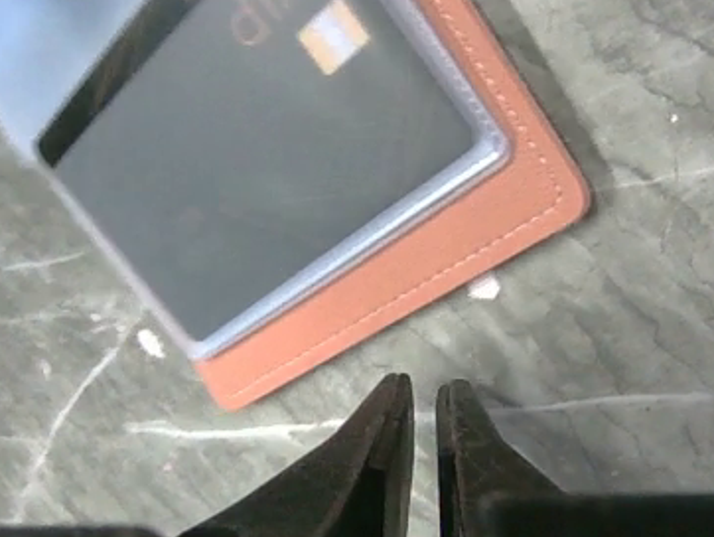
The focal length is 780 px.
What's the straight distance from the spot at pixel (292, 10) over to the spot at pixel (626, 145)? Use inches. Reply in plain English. approx 2.4 inches
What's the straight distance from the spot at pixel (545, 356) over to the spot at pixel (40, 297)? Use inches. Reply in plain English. approx 5.6 inches
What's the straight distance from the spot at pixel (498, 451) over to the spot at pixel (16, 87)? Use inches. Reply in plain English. approx 5.2 inches
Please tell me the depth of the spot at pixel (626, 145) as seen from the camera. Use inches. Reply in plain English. I'd estimate 4.7 inches.
